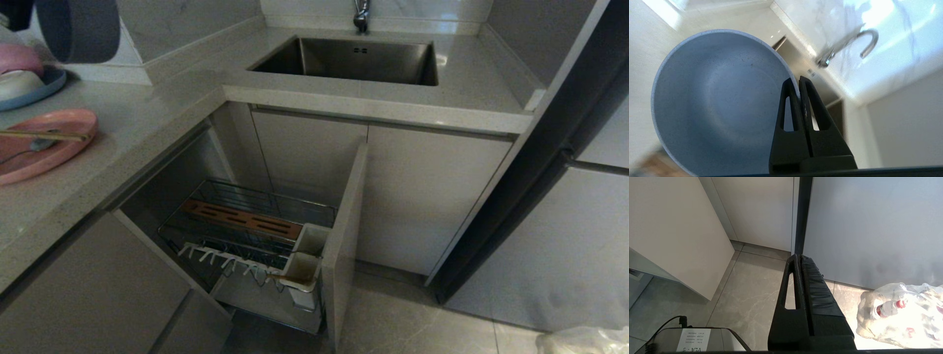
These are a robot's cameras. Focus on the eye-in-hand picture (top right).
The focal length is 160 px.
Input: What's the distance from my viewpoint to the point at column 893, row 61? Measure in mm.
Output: 863 mm.
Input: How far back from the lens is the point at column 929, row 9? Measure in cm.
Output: 69.8 cm.
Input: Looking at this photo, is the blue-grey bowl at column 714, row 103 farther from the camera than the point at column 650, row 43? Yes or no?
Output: No.
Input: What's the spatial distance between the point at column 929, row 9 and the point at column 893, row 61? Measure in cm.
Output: 26.2 cm.
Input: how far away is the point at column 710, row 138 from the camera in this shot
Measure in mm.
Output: 171 mm.
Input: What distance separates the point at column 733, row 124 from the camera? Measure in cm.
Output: 18.4 cm.
